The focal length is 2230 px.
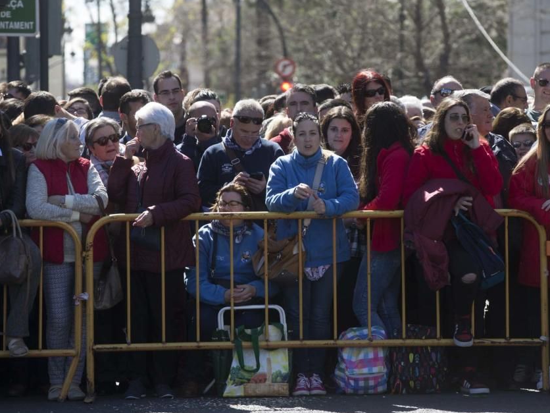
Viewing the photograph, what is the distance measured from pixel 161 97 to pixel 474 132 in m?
5.50

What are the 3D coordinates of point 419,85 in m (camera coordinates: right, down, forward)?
(4.82, -4.02, 74.33)

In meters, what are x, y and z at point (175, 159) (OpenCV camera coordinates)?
(-0.69, -0.33, 15.52)

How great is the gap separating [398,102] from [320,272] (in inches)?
166

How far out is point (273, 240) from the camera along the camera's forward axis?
15.5 m

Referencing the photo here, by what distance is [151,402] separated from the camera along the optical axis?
14.9m

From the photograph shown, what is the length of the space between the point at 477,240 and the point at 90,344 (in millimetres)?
2728

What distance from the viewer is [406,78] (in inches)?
2991

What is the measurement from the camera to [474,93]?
17.2 meters

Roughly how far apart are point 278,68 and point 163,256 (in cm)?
4249

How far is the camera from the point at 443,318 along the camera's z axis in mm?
15763

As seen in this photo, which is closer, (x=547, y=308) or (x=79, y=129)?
(x=547, y=308)

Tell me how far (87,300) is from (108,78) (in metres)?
8.09

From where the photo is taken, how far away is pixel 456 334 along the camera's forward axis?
596 inches

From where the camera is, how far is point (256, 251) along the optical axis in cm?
1561

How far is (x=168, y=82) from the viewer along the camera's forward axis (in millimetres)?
20010

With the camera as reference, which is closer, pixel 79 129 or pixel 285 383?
pixel 285 383

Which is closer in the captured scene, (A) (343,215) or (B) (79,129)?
(A) (343,215)

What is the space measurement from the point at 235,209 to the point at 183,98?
568 centimetres

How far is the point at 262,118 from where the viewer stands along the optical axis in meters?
17.0

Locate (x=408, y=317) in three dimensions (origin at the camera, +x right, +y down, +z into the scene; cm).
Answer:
(97, 80, 1615)
